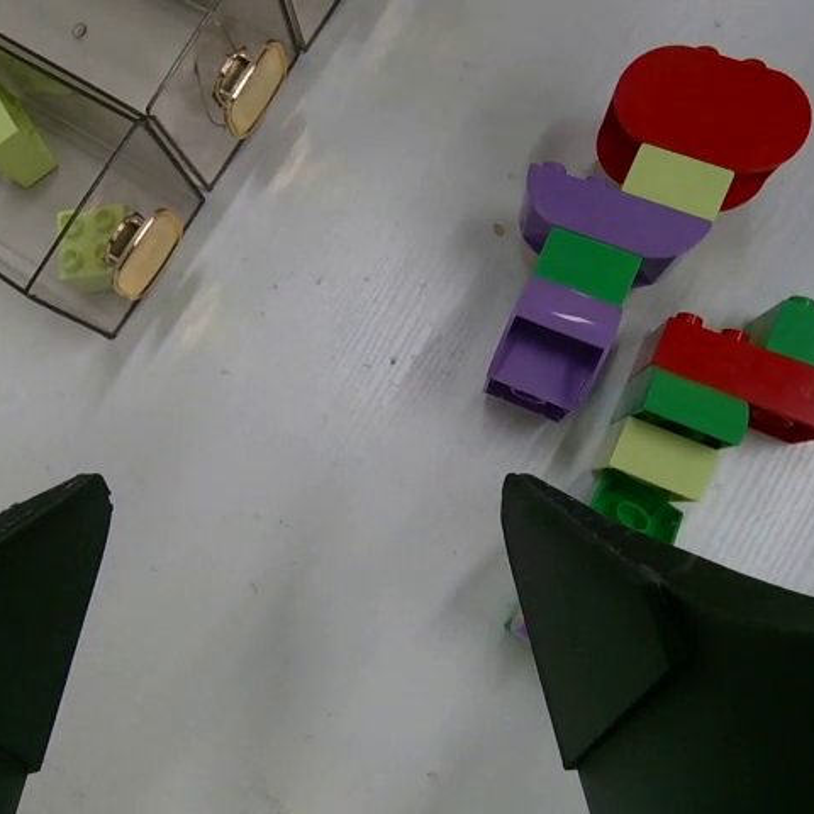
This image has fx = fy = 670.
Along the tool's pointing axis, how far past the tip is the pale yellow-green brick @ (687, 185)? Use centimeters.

12 cm

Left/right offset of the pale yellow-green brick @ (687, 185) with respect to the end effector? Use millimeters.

Right 128 mm

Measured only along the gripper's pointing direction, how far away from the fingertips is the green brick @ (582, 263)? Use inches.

4 in

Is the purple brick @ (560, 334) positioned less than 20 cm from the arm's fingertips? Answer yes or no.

Yes

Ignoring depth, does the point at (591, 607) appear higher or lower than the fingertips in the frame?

Lower

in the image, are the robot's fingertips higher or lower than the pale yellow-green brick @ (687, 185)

Lower

